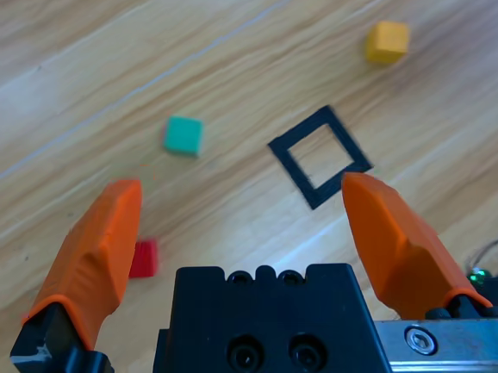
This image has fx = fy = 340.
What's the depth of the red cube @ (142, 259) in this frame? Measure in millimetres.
~384 millimeters
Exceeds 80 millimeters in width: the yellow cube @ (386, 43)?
no
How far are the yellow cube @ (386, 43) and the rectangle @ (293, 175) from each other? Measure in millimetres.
~204 millimeters
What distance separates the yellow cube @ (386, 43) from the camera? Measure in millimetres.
~425 millimeters
